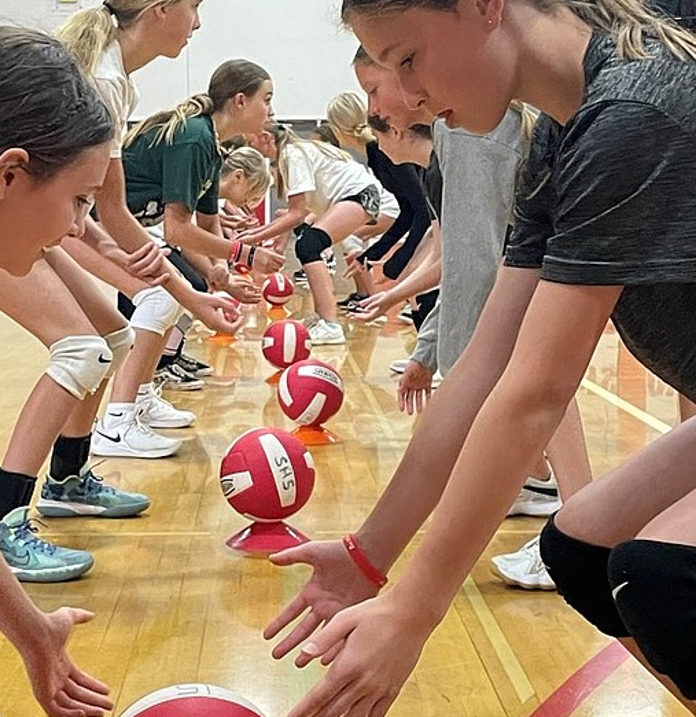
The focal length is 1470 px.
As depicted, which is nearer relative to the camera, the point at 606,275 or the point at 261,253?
the point at 606,275

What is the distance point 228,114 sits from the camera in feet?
24.1

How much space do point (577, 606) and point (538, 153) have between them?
70cm

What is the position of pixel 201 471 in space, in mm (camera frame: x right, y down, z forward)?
(-577, 444, 5719)

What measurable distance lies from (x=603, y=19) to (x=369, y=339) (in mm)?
8911

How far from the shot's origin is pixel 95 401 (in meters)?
4.76

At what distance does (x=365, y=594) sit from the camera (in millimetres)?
2169

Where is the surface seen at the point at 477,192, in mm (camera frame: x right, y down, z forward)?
(346, -447, 3994)

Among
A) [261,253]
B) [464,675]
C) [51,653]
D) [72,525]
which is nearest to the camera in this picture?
[51,653]

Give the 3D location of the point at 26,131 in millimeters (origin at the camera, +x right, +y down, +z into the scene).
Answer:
(-414, -293, 1865)

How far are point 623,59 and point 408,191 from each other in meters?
7.77

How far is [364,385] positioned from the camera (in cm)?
822

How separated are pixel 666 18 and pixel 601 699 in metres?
1.60

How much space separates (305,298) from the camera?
580 inches

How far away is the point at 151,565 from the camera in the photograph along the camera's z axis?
14.1 feet

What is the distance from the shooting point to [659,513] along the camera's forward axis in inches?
86.1

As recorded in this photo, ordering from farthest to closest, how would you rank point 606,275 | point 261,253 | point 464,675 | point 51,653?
point 261,253
point 464,675
point 51,653
point 606,275

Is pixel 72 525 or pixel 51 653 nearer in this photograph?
pixel 51 653

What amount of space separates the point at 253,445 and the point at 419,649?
2674 millimetres

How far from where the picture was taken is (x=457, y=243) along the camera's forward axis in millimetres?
4021

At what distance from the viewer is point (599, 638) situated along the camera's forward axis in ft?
11.8

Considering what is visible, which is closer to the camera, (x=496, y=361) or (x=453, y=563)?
(x=453, y=563)

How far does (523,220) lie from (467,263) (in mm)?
1767
